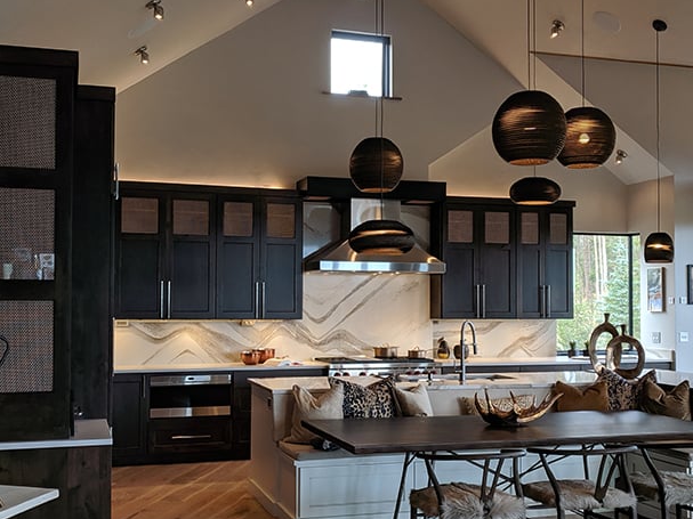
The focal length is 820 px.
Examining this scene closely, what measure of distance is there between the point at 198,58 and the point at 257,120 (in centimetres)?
83

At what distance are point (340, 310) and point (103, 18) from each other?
406 cm

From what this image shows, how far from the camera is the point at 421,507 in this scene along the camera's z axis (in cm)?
416

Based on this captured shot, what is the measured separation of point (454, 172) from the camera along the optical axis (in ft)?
29.8

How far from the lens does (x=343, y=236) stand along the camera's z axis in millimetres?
8257

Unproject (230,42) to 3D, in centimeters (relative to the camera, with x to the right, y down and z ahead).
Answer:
(-117, -218, 821)

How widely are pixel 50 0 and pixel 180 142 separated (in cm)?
337

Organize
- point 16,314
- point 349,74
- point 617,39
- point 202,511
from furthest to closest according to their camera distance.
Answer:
1. point 349,74
2. point 617,39
3. point 202,511
4. point 16,314

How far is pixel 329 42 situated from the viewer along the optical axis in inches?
339

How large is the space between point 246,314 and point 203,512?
8.31 feet

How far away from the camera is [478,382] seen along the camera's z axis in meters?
6.25

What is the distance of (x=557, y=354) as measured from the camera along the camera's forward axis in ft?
30.9

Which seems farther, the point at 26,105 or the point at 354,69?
the point at 354,69

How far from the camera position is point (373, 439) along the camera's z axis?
13.7ft

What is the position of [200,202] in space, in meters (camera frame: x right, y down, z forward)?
(-1.38, -0.54, 7.70)

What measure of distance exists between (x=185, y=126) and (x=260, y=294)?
6.00 feet

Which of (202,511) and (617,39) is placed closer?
(202,511)

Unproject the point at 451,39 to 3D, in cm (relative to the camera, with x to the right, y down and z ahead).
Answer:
(115, -241, 900)

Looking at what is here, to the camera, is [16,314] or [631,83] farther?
[631,83]

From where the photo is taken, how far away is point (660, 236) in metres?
7.51

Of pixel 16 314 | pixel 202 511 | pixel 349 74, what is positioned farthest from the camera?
pixel 349 74

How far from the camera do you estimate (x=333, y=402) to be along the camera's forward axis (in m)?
5.18

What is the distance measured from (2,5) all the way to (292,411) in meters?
3.10
